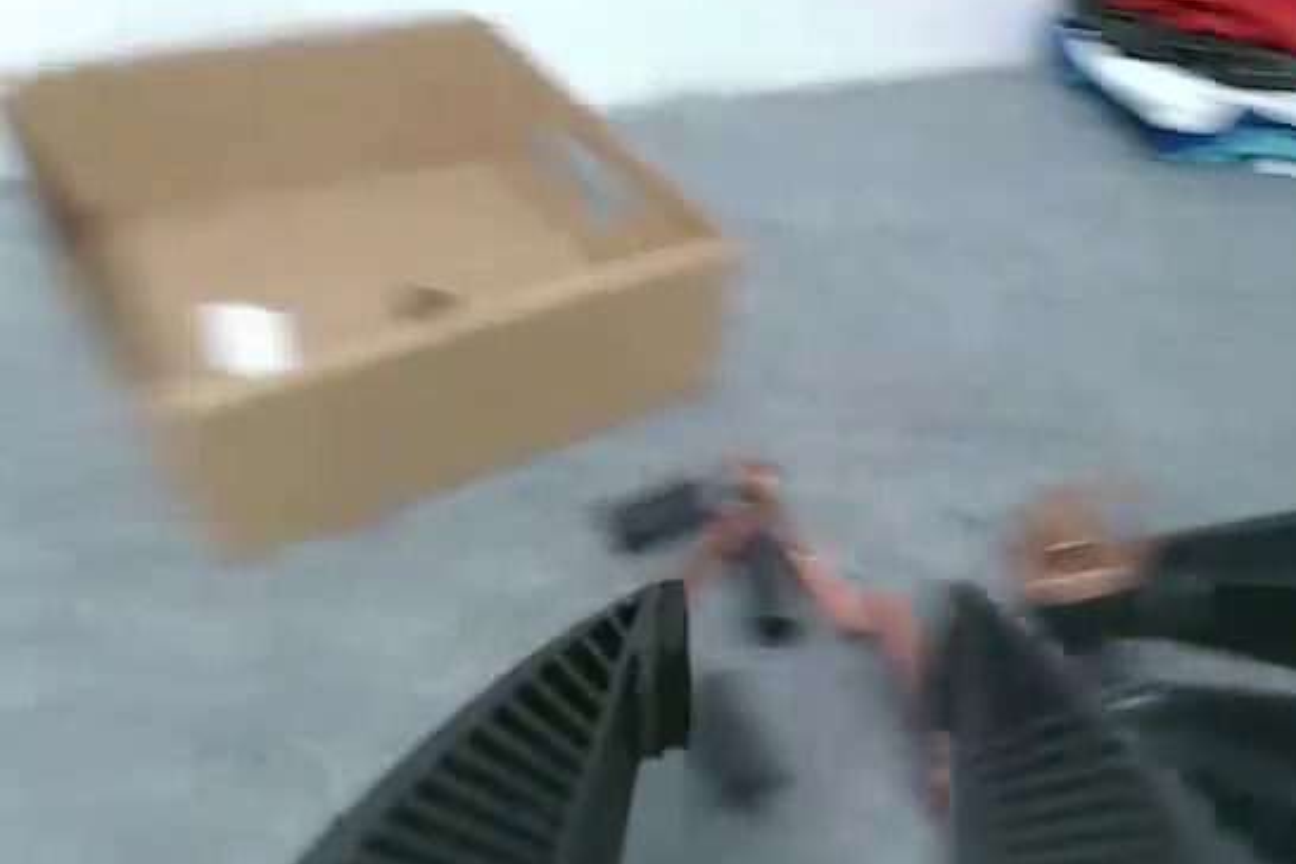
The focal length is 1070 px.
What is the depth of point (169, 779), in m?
0.274
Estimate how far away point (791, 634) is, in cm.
33.2
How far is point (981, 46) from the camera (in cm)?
69.8
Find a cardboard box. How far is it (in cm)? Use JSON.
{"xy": [376, 271], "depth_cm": 43.0}
